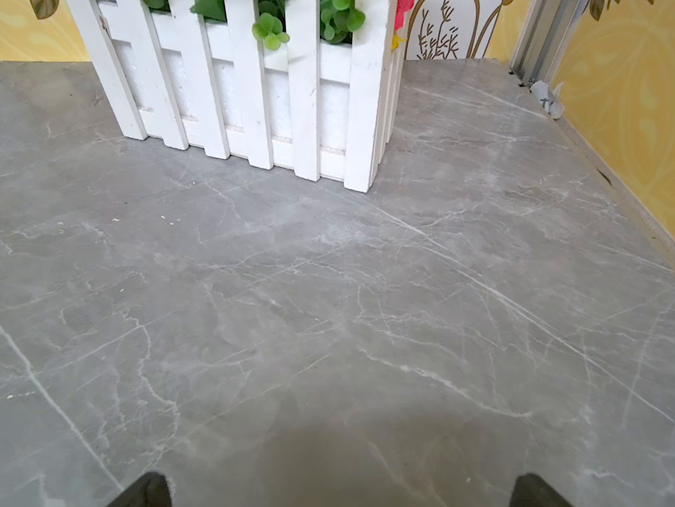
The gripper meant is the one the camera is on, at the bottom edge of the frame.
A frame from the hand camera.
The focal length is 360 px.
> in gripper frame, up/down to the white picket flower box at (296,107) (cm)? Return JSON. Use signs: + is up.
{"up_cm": 7.8}
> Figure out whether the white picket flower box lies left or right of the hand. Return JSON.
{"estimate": "left"}
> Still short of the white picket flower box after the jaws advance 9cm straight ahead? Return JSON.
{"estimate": true}
